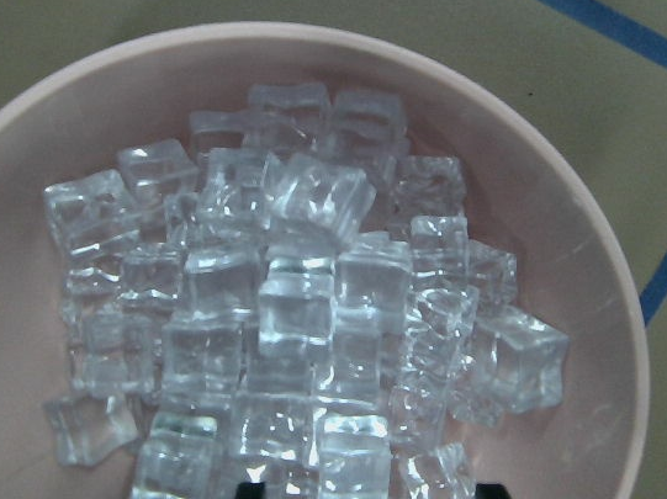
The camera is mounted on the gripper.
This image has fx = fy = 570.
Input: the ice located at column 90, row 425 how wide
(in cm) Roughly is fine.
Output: Around 3 cm
